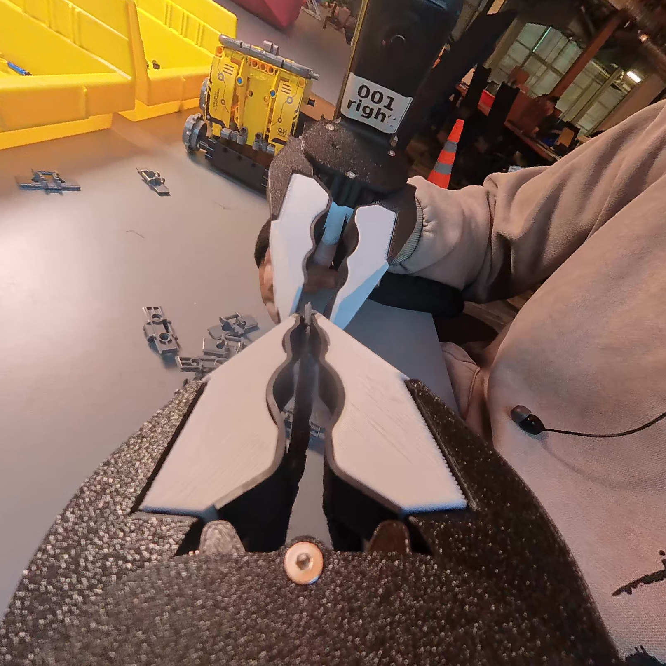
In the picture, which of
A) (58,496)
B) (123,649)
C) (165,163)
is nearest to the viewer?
(123,649)

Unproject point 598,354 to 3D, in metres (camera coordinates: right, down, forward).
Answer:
(0.174, 0.015, 0.229)

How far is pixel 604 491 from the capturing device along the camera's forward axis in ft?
0.620

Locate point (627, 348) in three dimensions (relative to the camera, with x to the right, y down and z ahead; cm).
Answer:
(18.2, 1.1, 21.8)

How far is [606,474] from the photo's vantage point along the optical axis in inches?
7.62

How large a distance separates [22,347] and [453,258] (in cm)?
36.7

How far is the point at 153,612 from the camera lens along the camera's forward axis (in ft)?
0.140

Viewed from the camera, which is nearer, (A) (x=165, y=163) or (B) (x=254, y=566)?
(B) (x=254, y=566)

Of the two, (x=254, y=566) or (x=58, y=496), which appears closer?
(x=254, y=566)

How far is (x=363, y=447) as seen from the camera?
75 millimetres

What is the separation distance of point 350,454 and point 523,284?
1.245ft

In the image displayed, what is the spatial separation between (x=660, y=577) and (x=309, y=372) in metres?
0.187

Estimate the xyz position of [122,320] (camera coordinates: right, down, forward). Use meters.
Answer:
(-0.133, -0.007, 0.202)

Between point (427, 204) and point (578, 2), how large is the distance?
7016 mm

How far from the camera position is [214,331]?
0.751ft

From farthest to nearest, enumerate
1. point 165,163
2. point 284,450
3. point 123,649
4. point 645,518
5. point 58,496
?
point 165,163, point 645,518, point 58,496, point 284,450, point 123,649

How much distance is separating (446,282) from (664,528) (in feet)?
0.915

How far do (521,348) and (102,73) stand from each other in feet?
1.401

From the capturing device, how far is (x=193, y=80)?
15.62 inches

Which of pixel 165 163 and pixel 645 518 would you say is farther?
pixel 165 163

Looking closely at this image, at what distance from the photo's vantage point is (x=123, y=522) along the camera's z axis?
2.23 inches

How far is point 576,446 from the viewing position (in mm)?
212

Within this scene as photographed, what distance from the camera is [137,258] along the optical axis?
0.793 feet
